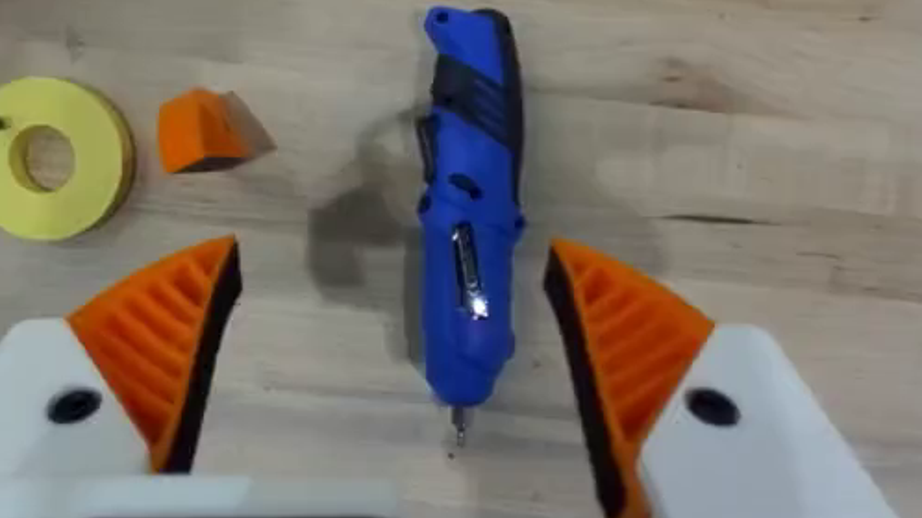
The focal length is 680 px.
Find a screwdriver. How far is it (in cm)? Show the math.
Pixel: (469, 206)
Edge pixels: (470, 10), (470, 406)
Span in pixels = 406 - 10 = 396 px
Actual span: about 20.3 cm
Depth = focal length * actual span / span in pixels = 680 * 20.3 / 396 = 34.9 cm
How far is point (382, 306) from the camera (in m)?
0.387
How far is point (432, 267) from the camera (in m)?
0.349
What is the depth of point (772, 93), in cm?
37.1
